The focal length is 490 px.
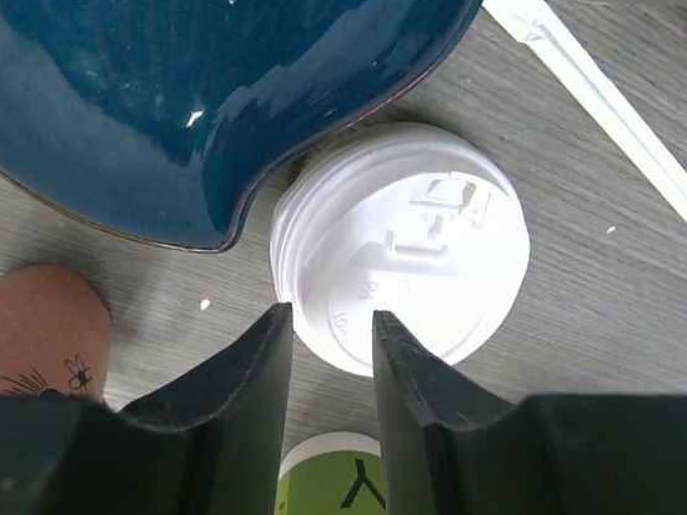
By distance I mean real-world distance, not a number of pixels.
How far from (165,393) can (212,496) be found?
0.026m

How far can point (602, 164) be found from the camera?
19.1 cm

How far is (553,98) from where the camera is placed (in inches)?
6.92

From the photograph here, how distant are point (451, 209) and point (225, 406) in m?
0.106

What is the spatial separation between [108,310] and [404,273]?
4.82 inches

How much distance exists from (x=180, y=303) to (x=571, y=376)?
0.192 metres

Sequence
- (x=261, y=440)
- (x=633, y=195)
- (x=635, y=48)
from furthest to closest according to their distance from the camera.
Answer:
(x=633, y=195) → (x=635, y=48) → (x=261, y=440)

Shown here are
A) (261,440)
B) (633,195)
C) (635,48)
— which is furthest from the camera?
(633,195)

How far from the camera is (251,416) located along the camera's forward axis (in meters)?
0.083

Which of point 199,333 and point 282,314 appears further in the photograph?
point 199,333

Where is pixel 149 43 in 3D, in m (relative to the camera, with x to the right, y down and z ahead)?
(-0.055, -0.061, 0.138)

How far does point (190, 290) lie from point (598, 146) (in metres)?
0.170

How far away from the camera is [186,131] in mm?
145

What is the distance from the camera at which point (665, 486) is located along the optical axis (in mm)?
31

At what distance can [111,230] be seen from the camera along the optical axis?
0.150 meters

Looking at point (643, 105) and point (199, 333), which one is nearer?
point (643, 105)

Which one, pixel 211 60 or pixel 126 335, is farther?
pixel 126 335

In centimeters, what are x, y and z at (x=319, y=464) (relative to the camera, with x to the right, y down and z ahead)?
(-1.2, 9.7, 22.9)

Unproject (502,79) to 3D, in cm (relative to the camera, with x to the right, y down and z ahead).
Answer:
(5.5, -6.2, 17.1)

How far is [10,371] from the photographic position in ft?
0.423

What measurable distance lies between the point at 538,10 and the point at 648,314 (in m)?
0.153

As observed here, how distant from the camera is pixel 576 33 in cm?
16.6

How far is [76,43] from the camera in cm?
13.5
